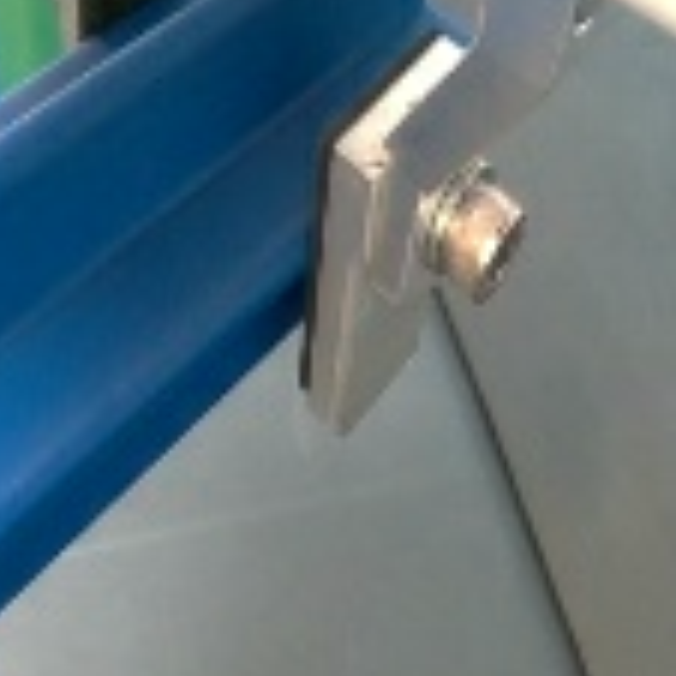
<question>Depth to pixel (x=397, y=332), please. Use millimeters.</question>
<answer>About 130mm</answer>
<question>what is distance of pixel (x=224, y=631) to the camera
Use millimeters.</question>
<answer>About 304mm</answer>
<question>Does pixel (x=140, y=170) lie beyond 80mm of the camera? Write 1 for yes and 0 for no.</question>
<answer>1</answer>
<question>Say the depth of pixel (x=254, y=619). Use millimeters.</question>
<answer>About 308mm</answer>
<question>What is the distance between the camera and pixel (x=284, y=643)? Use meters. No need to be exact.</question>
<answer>About 0.31m</answer>
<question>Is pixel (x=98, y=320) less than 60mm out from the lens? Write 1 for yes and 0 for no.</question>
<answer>0</answer>
